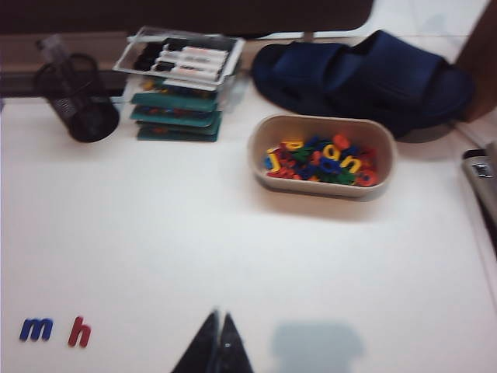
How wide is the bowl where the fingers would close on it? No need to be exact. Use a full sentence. The real width of the bowl is roughly 112 mm.
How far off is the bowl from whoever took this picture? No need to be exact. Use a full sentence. In camera coordinates, the bowl has a depth of 437 mm.
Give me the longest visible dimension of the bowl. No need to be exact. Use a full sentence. The estimated length of the bowl is 187 mm.
